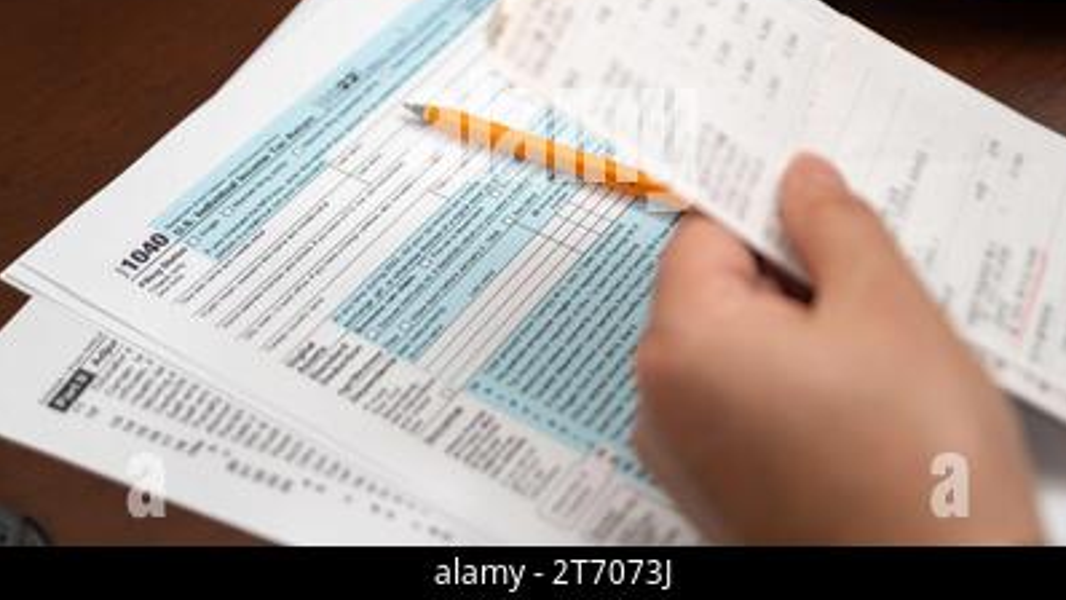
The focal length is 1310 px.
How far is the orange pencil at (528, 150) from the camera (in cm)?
51.0
